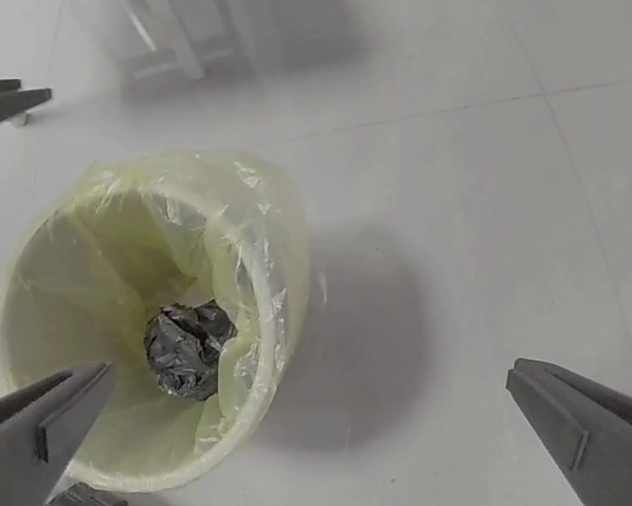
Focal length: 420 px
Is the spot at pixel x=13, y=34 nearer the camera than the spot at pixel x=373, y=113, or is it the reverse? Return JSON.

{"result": "spot at pixel x=373, y=113"}

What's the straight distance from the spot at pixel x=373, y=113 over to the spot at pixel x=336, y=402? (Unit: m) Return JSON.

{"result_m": 0.378}

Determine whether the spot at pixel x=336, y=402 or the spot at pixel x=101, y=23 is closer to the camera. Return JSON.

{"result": "spot at pixel x=336, y=402"}

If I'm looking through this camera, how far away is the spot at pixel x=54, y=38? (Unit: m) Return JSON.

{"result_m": 0.644}

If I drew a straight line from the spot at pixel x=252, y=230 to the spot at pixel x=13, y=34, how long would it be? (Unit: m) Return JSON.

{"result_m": 0.778}

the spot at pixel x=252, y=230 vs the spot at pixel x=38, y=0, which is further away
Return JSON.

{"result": "spot at pixel x=38, y=0"}

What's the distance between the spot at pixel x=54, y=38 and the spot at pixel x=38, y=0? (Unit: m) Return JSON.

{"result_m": 0.142}

